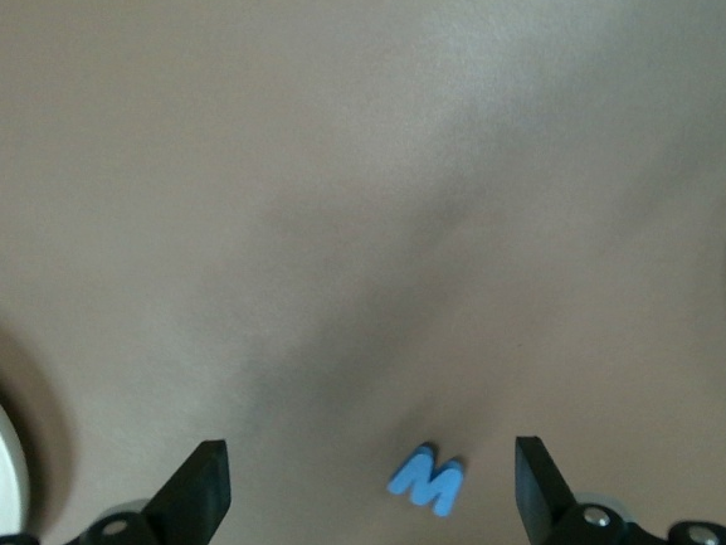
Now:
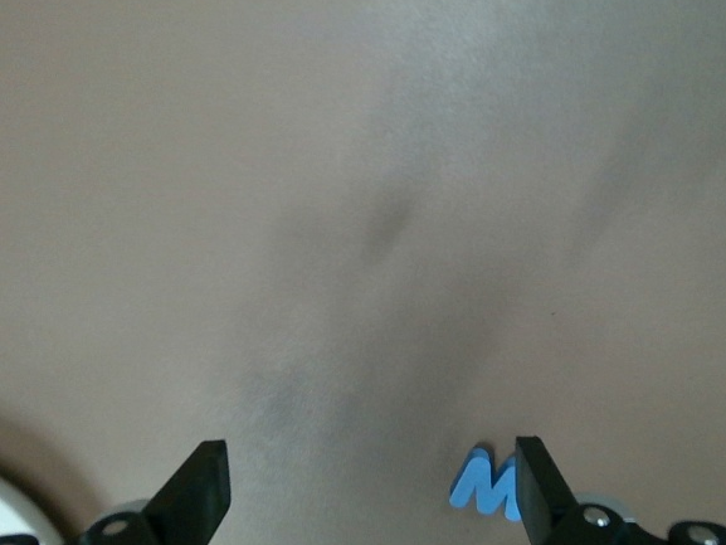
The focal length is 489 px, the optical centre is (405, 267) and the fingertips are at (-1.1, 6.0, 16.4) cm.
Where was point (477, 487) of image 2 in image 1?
[415, 481]
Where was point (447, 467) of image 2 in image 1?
[393, 457]
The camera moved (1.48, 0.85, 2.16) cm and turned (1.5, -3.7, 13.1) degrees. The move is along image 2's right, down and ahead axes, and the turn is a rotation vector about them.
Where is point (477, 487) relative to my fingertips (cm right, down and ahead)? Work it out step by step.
Same point in image 1: (415, 481)
Lens distortion: small
Corrected for the turn = (415, 481) rotated by (-1.5, 3.7, -13.1) degrees = (497, 486)
Shift in x = 497 - 477 = 20 px
Pixels from centre = 497 - 405 = 92 px
Depth = (focal length × move right - pixels from centre × move ahead) / shift = (489 × 1.48 - 92 × 2.16) / 20 = (723.72 - 198.72) / 20 = 525 / 20 = 26.2 cm
Right of the camera = (x - centre x) × depth / focal length = (477 - 405) × 26.2 / 489 = 3.9 cm
Down from the camera = (y - centre y) × depth / focal length = (487 - 267) × 26.2 / 489 = 11.8 cm
From the fingertips = (right, down, depth) - fingertips = (3.9, 11.8, 26.2) - (-1.1, 6.0, 16.4) = (5.0, 5.8, 9.8) cm
If I closed now, would that point be between the fingertips? no
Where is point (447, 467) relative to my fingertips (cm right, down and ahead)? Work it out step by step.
Same point in image 1: (393, 457)
Lens distortion: small
Corrected for the turn = (393, 457) rotated by (-1.5, 3.7, -13.1) degrees = (470, 467)
Shift in x = 470 - 447 = 23 px
Pixels from centre = 470 - 405 = 65 px
Depth = (focal length × move right - pixels from centre × move ahead) / shift = (489 × 1.48 - 65 × 2.16) / 23 = (723.72 - 140.4) / 23 = 583.32 / 23 = 25.4 cm
Right of the camera = (x - centre x) × depth / focal length = (447 - 405) × 25.4 / 489 = 2.2 cm
Down from the camera = (y - centre y) × depth / focal length = (467 - 267) × 25.4 / 489 = 10.4 cm
From the fingertips = (right, down, depth) - fingertips = (2.2, 10.4, 25.4) - (-1.1, 6.0, 16.4) = (3.3, 4.4, 9.0) cm
If I closed now, would that point be between the fingertips? no
